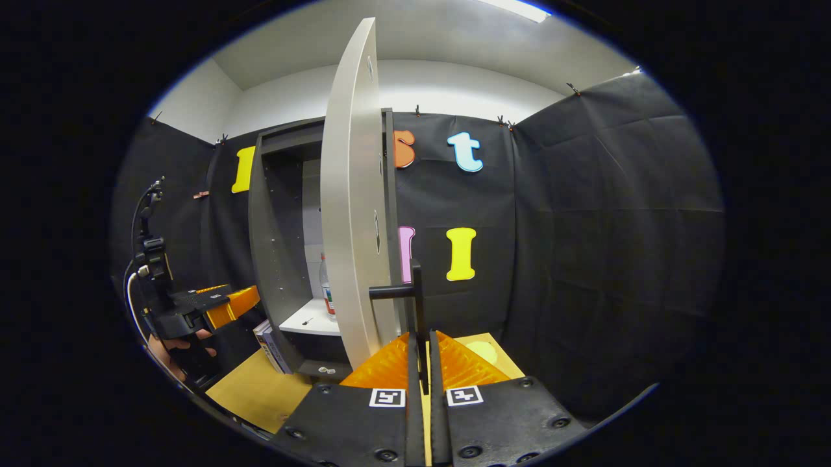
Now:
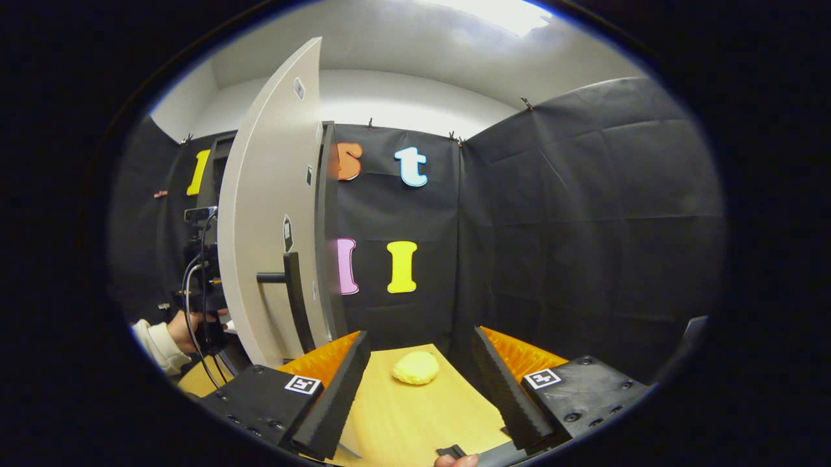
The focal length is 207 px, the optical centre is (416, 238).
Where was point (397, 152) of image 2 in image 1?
[450, 138]
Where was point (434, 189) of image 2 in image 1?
[489, 174]
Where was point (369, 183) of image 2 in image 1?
[424, 170]
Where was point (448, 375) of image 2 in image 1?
[506, 364]
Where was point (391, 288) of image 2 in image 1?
[450, 276]
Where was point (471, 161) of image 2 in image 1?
[524, 145]
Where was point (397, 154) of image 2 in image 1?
[450, 140]
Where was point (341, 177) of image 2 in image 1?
[397, 165]
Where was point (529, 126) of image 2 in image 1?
[580, 111]
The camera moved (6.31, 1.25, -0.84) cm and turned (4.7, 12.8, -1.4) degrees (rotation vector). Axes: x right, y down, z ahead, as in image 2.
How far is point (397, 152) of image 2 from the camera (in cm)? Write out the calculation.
In image 1: (450, 138)
Lens distortion: too large to triangulate
Depth ≈ 96.9 cm
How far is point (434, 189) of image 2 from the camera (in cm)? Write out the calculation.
In image 1: (489, 174)
Lens distortion: too large to triangulate
Depth ≈ 103.2 cm
